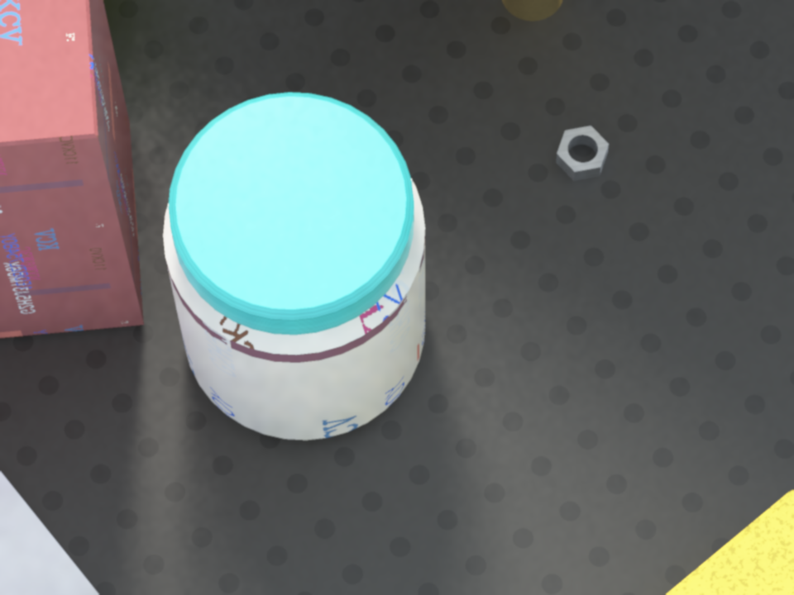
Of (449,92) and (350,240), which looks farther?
(449,92)

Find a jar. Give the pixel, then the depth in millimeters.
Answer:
(297, 265), 775 millimeters

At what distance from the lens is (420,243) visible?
798 millimetres

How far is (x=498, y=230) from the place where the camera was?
0.880 meters

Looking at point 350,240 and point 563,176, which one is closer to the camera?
point 350,240

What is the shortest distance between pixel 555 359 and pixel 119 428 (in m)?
0.121

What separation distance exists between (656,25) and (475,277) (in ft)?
0.306

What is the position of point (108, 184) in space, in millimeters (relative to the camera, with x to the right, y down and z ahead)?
(-71, -28, 775)

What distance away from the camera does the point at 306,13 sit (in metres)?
0.904

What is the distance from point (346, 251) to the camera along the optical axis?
0.776m

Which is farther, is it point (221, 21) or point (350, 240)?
point (221, 21)

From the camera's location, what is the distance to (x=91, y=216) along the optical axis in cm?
79.2

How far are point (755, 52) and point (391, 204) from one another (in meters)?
0.163

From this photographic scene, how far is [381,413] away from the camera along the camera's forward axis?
0.861 meters

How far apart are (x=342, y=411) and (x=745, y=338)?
0.381ft

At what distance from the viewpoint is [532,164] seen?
88.7 centimetres

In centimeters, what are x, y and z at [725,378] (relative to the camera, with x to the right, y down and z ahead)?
(9.0, 2.2, 86.4)

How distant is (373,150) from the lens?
0.786 m
